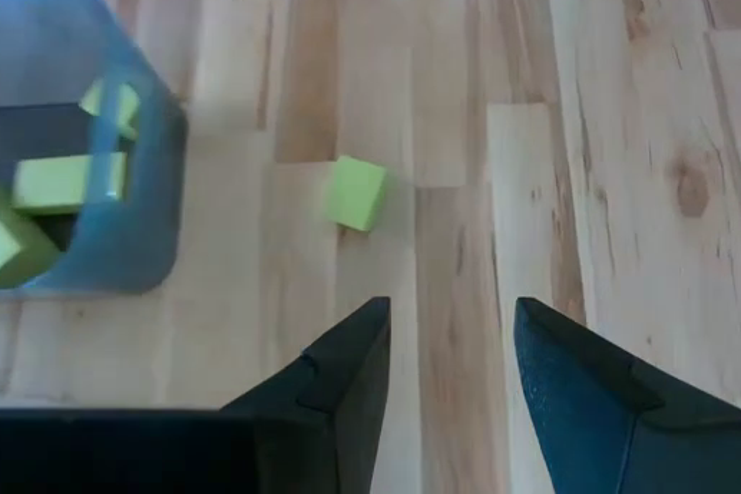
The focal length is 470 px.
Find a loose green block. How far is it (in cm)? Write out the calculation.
Position in the image: (354, 195)
Edge pixels: (342, 224), (362, 160)
Size in pixels = sqrt((362 - 342)^2 + (224 - 160)^2) = 67 px
Real size: about 3.7 cm
Depth = focal length * real size / size in pixels = 470 * 3.7 / 67 = 26.0 cm
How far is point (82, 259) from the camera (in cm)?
18.9
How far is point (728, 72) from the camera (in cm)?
27.3
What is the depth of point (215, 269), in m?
0.262
